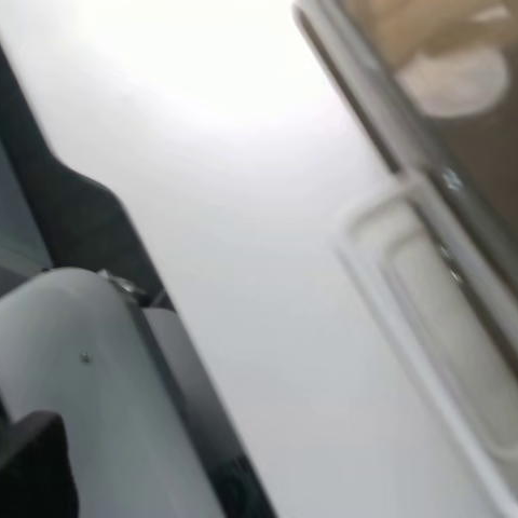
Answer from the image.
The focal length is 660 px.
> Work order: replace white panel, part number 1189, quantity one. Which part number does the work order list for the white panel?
The work order lists part number 1189.
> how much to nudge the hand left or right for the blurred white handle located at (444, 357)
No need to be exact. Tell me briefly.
73 millimeters right, more or less.
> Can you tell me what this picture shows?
It is a blurred close-up of a shiny white panel at an angle, with a recessed white fitting on one side and a rounded pale grey part on the other.
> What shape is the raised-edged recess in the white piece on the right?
It is a long rectangle with rounded corners.
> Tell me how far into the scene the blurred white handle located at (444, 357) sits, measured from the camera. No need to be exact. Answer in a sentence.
I'd estimate 330 millimeters.
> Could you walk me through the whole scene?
A broad, glossy white panel runs diagonally across a blurry, tilted view. To its right are a metallic-looking strip, a white piece with a recess, and a brownish area with a pale patch, while a rounded grey-white part and something black sit at the lower left.
